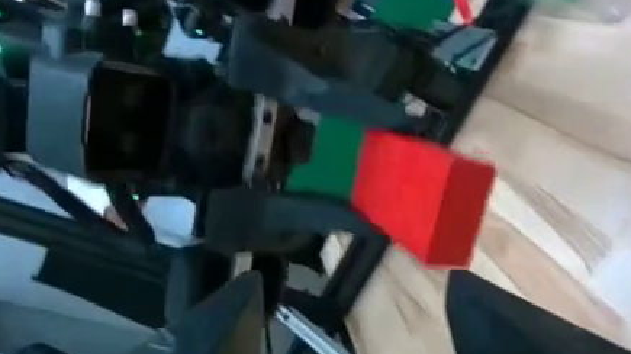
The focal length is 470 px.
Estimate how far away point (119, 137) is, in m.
0.18
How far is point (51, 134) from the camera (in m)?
0.17
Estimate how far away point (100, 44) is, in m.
0.17
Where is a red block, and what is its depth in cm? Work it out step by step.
Position in the image: (421, 189)
Endpoints: (403, 245), (433, 144)
Size in the image = √((433 - 403)² + (245 - 144)²) = 105 px
True size ≈ 3.0 cm
Distance from the camera = focal length × true size / size in the image = 470 × 3.0 / 105 = 13.4 cm
